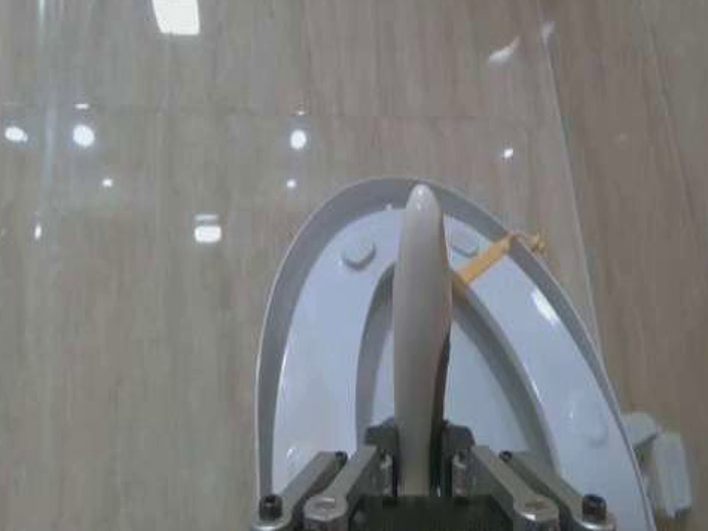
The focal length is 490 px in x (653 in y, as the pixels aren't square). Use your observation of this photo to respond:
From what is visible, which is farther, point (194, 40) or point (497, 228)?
point (194, 40)

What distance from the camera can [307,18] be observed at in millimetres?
981

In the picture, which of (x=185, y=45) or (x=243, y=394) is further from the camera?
(x=185, y=45)

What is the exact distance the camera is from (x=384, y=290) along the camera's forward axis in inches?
21.47

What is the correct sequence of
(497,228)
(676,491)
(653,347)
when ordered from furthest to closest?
(653,347) → (676,491) → (497,228)

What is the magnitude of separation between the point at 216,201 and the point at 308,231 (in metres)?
0.33

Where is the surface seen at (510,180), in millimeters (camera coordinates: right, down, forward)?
(324, -131, 977)

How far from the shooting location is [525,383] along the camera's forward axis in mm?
505

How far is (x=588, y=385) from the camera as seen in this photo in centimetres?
50.3

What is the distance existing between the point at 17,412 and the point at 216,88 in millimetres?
488

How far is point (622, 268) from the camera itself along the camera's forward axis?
91.9 centimetres

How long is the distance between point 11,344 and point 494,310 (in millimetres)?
671

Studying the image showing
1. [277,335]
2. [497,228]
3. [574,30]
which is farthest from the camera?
[574,30]

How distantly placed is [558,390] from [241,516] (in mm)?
475

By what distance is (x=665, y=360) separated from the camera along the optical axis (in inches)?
32.41

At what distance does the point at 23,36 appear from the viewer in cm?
84.6

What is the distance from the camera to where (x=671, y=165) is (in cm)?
79.4

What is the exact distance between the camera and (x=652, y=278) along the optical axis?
33.42 inches

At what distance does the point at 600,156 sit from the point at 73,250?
969 millimetres

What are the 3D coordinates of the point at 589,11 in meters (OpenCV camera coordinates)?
(0.491, -0.398, 0.975)

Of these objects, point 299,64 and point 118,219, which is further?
point 299,64

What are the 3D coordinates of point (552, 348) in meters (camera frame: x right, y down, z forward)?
(0.223, 0.071, 0.522)

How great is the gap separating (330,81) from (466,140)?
28.6cm
